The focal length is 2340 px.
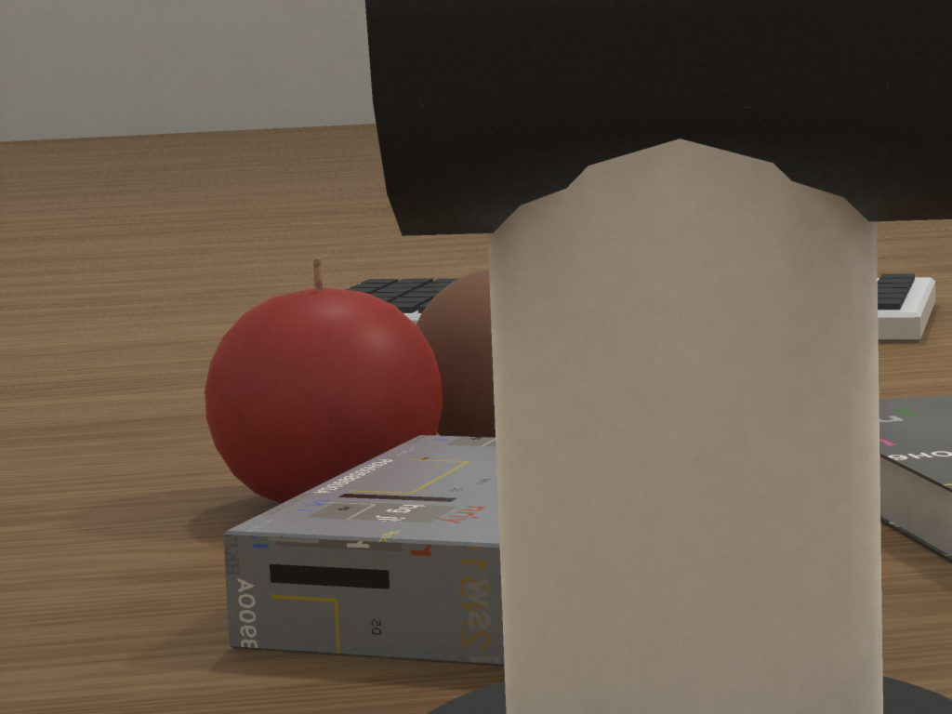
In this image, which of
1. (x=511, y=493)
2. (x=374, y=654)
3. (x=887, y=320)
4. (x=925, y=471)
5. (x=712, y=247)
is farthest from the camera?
(x=887, y=320)

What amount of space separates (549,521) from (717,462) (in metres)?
0.029

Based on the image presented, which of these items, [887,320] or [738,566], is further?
[887,320]

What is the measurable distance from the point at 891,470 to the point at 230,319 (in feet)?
1.924

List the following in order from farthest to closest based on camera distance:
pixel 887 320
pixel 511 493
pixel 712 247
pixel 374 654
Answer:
1. pixel 887 320
2. pixel 374 654
3. pixel 511 493
4. pixel 712 247

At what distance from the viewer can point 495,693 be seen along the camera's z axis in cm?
42.5

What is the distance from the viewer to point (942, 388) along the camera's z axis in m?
0.930

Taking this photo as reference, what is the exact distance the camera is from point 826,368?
0.360m

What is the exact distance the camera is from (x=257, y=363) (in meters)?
0.721

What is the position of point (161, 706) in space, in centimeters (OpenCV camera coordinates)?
(-7.3, 8.1, 54.5)

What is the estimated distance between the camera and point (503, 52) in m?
0.341

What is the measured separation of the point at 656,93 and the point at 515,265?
0.132 feet

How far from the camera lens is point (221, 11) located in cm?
311.8

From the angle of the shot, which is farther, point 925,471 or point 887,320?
point 887,320

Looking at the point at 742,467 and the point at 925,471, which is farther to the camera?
the point at 925,471

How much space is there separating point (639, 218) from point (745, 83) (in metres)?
0.026

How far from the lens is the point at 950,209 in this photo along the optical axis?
1.192 feet

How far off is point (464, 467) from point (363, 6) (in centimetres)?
254.8

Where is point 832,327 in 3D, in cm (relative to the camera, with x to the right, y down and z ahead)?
(5.5, -0.4, 36.0)

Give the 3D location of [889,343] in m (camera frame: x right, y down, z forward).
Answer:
(0.185, -0.006, 1.051)

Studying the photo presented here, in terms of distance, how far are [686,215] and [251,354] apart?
389mm

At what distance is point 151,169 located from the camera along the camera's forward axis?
241.9 cm

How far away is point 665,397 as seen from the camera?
35.4 cm
